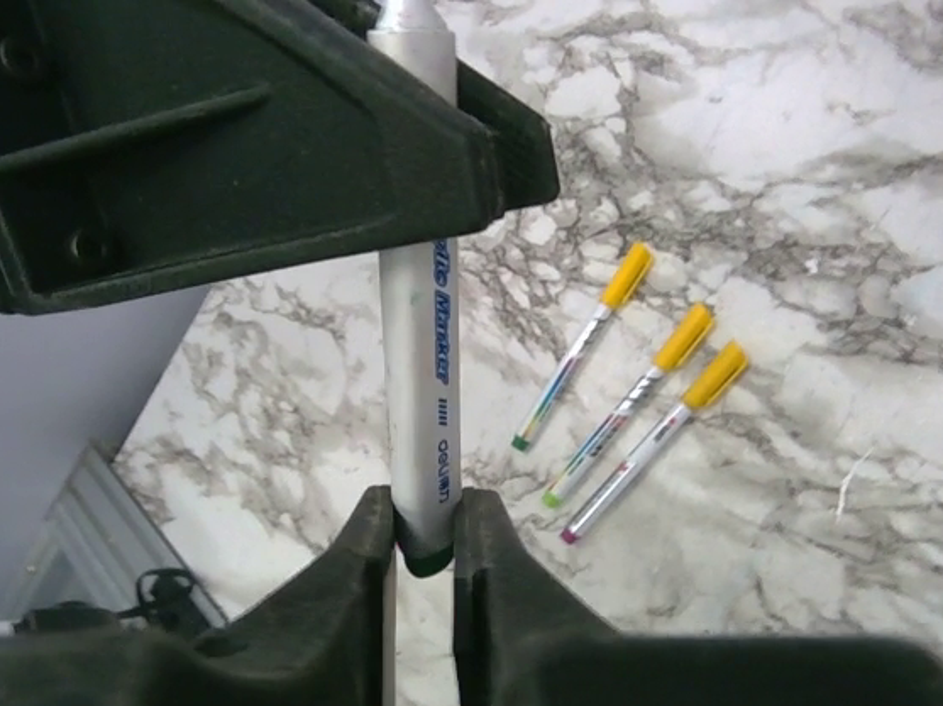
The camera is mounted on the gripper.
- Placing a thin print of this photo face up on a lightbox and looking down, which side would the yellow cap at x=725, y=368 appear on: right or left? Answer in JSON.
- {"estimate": "right"}
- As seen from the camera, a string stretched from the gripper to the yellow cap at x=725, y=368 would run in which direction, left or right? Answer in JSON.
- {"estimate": "right"}
